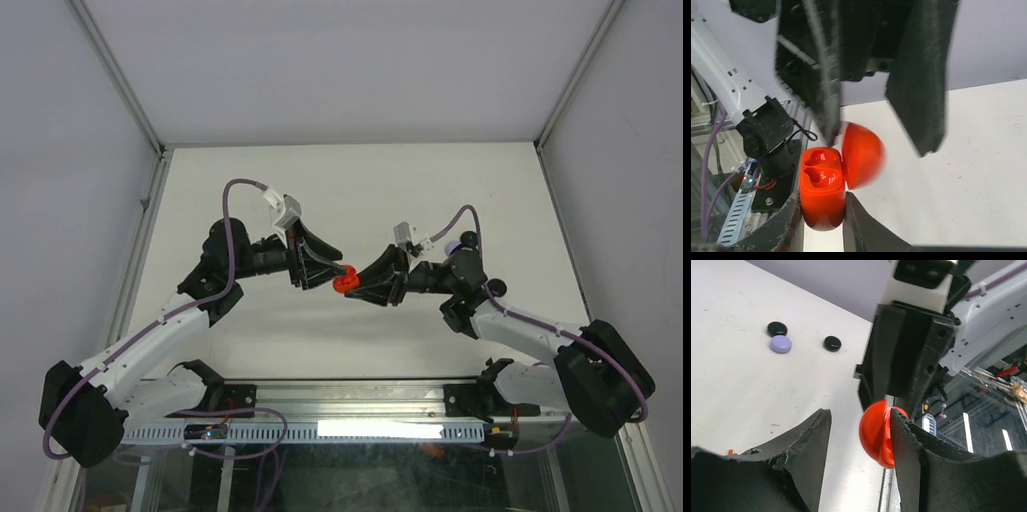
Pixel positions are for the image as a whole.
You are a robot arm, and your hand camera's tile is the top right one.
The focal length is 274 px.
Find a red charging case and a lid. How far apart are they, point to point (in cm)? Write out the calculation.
Red charging case: at (821, 182), depth: about 12.0 cm
Lid: at (863, 154), depth: about 11.1 cm
Offset in the image plane: about 2.1 cm
Depth offset = 12.0 - 11.1 = 0.9 cm
Total distance = sqrt(offset in the image plane^2 + depth offset^2) = sqrt(2.1^2 + 0.9^2) = 2.3 cm
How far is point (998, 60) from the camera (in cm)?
68.0
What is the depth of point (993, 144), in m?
0.483
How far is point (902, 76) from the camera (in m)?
0.156
